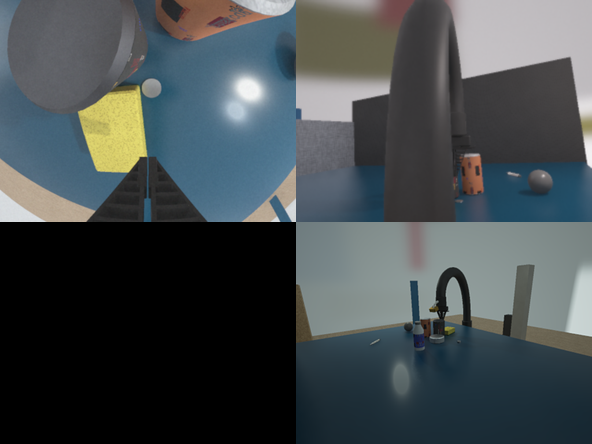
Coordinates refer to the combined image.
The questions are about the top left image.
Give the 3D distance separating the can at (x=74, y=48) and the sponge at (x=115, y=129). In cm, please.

about 10.6 cm

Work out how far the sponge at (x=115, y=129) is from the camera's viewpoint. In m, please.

about 0.143 m

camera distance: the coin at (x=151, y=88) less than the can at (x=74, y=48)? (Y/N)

N

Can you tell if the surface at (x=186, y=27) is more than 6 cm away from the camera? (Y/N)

Y

